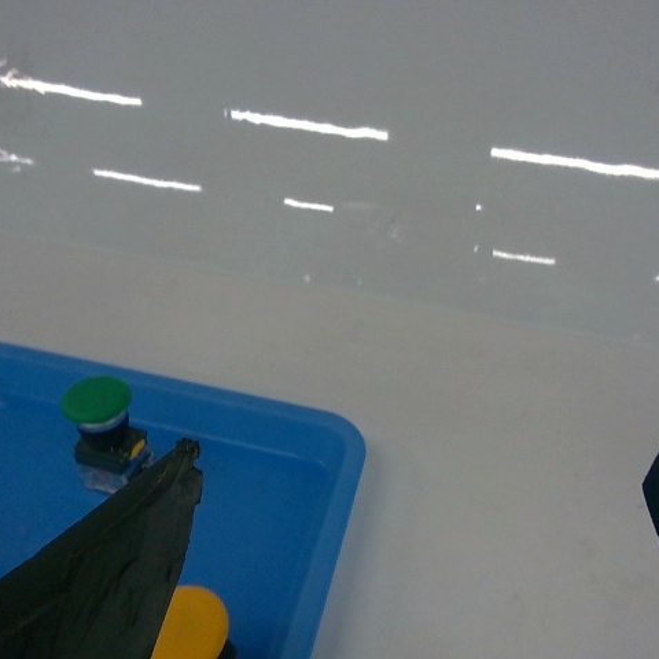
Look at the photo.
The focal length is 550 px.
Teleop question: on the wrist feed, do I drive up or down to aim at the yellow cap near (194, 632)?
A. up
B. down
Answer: B. down
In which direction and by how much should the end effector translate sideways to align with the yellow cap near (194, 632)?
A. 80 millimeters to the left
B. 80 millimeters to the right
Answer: A. 80 millimeters to the left
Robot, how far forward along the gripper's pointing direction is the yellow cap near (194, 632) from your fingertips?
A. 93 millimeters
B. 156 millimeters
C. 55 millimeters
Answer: C. 55 millimeters
